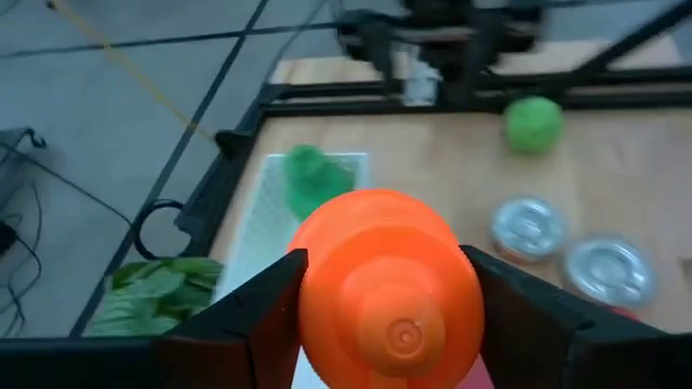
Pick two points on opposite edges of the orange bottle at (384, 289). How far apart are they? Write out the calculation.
Actual size ≈ 4.5 cm
Endpoints: (300, 289), (480, 289)
Size in the image = 480 − 300 = 180 px
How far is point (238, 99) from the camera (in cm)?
216.2
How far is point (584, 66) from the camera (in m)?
0.49
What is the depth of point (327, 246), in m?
0.09
